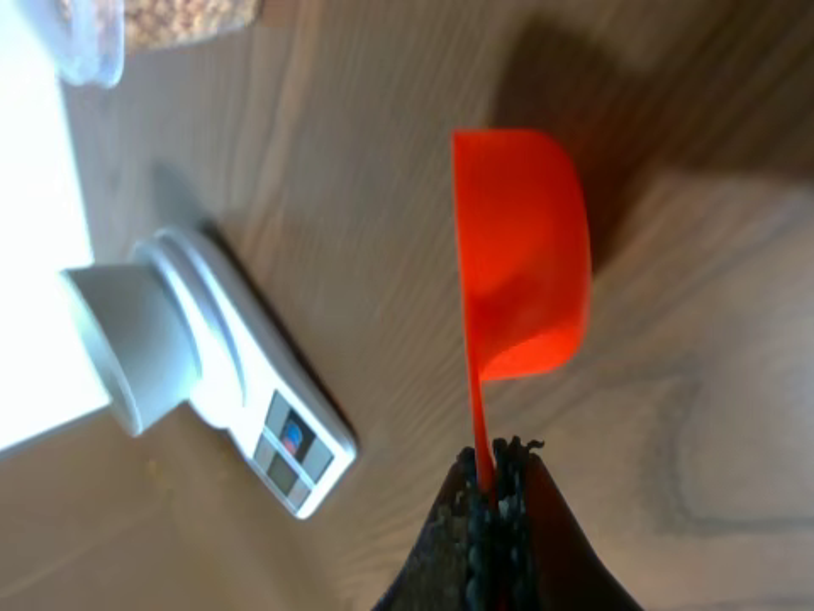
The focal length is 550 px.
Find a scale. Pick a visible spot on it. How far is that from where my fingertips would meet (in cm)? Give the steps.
Where the fingertips would meet: at (481, 505), depth ≈ 9.5 cm
Scale: at (180, 338), depth ≈ 35.0 cm
Forward = object depth − fingertip depth = 35.0 − 9.5 = 25.5 cm
Right of the fingertips ≈ -19.3 cm
Down from the fingertips ≈ -1.2 cm
Distance = √(forward² + right² + down²) = √(25.5² + (-19.3)² + (-1.2)²) = 32.0 cm
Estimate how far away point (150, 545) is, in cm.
97.7
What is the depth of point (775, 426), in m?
0.14
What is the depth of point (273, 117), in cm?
26.4
